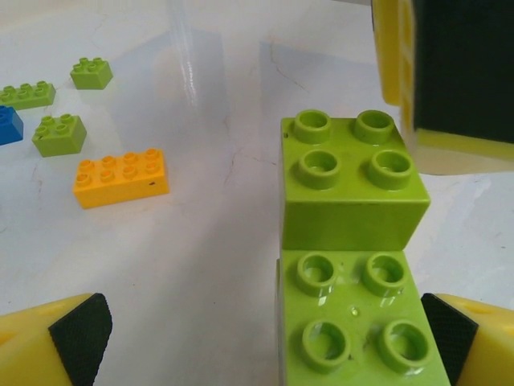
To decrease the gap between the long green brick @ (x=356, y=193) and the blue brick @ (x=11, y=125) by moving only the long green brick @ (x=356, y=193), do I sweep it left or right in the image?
Left.
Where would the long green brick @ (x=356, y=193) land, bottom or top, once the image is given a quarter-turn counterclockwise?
Top.
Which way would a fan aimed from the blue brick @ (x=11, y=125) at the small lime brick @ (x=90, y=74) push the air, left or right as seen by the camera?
Right.
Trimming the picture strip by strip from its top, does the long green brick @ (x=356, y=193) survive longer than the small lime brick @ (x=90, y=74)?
Yes.
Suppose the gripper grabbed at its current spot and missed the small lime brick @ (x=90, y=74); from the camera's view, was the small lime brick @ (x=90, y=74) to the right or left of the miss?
Left.
